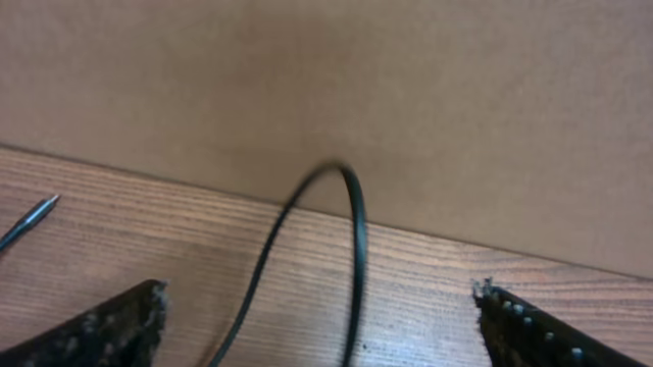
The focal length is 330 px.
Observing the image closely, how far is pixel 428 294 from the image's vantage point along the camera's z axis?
0.26 meters

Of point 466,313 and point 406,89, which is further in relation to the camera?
point 466,313

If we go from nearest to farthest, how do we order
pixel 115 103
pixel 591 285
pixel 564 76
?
pixel 564 76 → pixel 115 103 → pixel 591 285

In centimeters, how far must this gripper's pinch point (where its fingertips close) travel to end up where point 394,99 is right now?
11.4

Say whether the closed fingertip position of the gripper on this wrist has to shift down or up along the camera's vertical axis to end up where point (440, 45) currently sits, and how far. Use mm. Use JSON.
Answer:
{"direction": "up", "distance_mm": 93}

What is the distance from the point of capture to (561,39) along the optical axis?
13.1 centimetres

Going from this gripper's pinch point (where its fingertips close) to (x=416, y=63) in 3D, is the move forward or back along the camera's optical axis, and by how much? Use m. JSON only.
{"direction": "forward", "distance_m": 0.056}

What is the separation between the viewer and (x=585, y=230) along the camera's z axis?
0.814 ft

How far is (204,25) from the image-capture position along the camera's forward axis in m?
0.15

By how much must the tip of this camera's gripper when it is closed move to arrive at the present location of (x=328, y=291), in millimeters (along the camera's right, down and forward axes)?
(1, 49, 160)

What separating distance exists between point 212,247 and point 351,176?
4.87 inches

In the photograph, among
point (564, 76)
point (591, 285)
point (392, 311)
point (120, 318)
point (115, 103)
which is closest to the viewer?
point (120, 318)

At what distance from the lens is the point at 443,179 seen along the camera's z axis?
22.3 cm

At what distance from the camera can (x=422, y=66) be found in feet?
0.50

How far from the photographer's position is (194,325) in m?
0.23

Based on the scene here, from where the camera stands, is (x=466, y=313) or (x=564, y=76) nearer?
(x=564, y=76)

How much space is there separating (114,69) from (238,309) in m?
0.17

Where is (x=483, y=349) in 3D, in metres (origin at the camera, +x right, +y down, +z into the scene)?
(0.117, 0.125, 0.248)

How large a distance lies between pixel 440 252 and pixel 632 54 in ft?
0.62

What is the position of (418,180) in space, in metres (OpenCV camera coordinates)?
(0.063, -0.002, 0.229)

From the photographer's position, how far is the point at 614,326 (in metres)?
0.27

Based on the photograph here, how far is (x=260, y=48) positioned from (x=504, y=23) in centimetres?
10.5

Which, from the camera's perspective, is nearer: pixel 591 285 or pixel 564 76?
pixel 564 76

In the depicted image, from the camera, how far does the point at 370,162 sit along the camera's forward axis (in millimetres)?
219

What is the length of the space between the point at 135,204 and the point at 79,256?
0.173ft

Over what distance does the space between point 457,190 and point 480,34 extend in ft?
0.39

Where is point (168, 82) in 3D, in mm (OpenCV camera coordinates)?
(-90, -58, 187)
